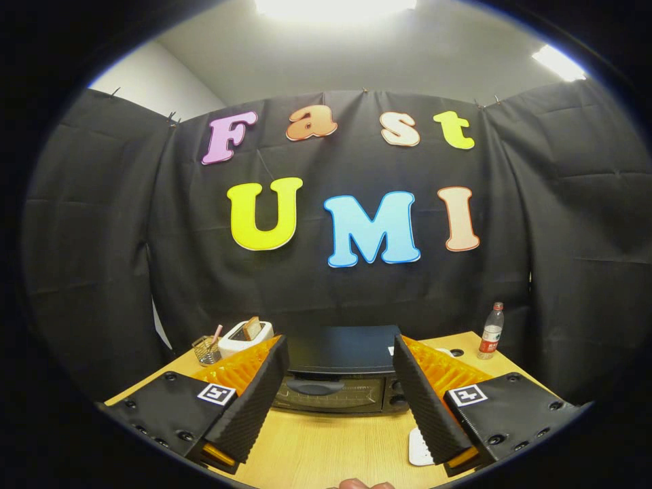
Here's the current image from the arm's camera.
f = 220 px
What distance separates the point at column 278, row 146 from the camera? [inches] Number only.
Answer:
32.3
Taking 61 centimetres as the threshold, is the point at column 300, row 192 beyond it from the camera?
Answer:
yep
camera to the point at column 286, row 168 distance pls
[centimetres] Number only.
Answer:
81.4
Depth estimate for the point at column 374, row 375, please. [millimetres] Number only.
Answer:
317
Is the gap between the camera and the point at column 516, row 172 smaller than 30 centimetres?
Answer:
nope
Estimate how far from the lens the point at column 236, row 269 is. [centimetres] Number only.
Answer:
80.2
